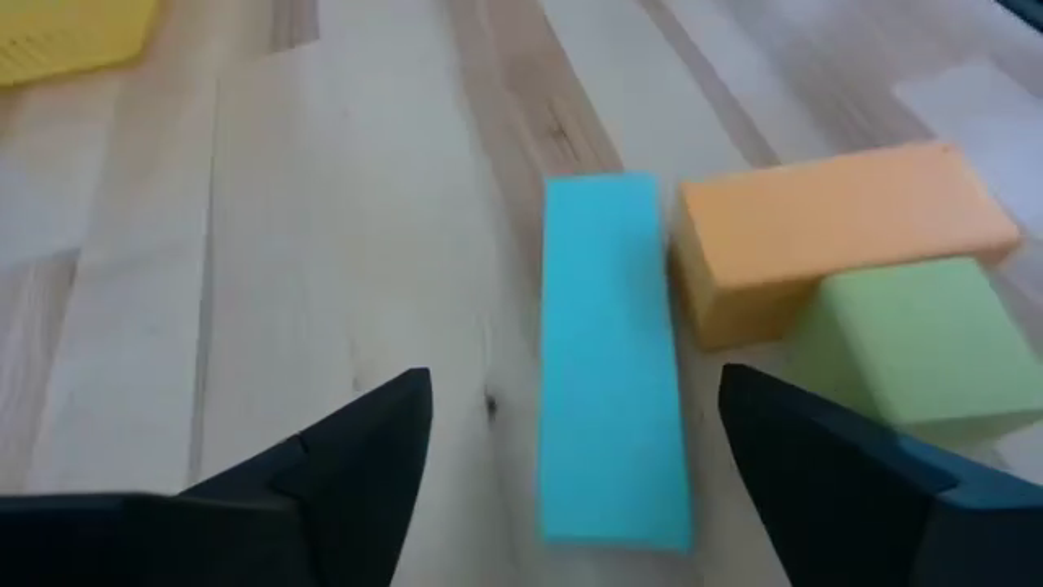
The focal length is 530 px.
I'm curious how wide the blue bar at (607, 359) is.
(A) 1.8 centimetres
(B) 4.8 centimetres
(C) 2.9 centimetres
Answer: C
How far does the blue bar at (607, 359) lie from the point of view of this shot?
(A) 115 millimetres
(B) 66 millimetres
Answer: A
